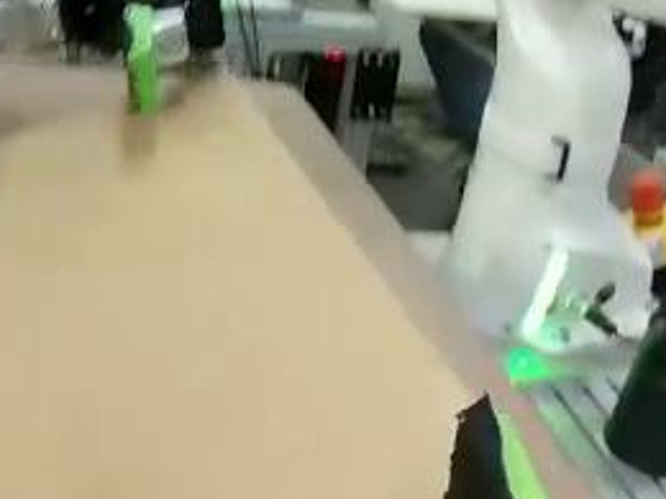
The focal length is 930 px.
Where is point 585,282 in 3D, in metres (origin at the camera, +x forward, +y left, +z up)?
(0.758, -0.211, -0.030)

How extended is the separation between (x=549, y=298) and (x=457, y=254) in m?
0.088

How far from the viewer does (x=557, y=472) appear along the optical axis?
399 millimetres

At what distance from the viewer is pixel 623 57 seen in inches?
27.94

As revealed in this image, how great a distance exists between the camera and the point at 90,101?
0.707 metres

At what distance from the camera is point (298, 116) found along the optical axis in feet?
2.466

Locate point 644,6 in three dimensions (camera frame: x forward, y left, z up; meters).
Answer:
(0.620, -0.225, 0.164)

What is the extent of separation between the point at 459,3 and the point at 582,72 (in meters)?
1.252

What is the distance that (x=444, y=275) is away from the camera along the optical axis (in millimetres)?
798

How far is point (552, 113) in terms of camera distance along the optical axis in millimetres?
695

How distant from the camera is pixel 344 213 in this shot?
1.968 feet

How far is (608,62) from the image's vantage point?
0.695 m

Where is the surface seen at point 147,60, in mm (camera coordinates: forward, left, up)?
(308, 63, 65)

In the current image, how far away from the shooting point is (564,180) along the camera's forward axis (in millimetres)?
714
